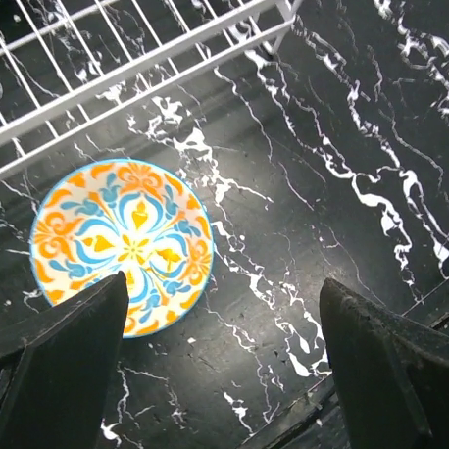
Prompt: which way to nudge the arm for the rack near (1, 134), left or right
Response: left

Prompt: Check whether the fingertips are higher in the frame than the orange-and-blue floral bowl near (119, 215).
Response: no

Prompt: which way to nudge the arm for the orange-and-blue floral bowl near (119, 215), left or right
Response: left

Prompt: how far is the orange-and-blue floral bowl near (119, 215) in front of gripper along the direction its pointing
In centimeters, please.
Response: around 12.4cm

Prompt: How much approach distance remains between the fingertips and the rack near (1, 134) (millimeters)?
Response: around 102mm

